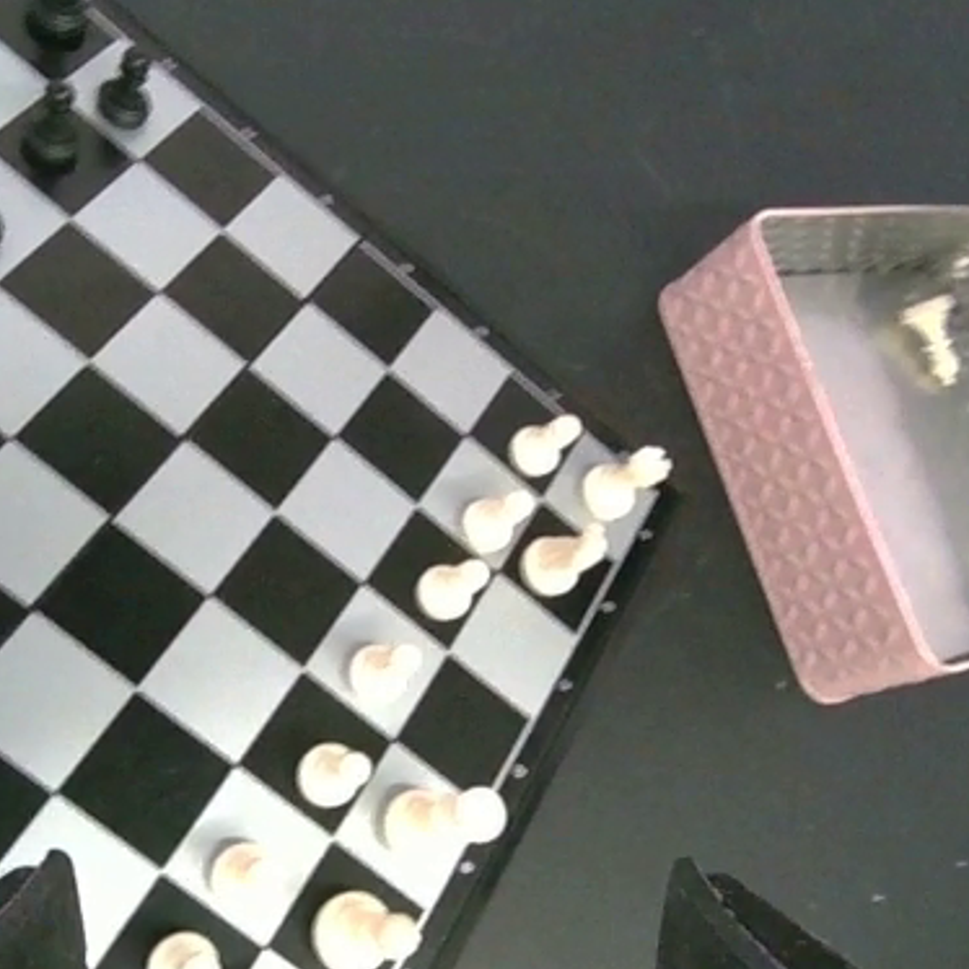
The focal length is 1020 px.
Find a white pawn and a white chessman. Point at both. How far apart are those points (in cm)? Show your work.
White pawn: at (540, 444), depth ≈ 31.6 cm
White chessman: at (361, 936), depth ≈ 24.4 cm
Difference in the image plane ≈ 13.9 cm
Depth difference = 31.6 - 24.4 = 7.2 cm
Straight-line distance = √(difference in the image plane² + depth difference²) = √(13.9² + 7.2²) = 15.7 cm
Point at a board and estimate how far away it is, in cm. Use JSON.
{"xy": [22, 592], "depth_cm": 24.9}
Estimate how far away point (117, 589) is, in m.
0.258
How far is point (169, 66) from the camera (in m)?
0.315
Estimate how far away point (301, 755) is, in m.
0.264
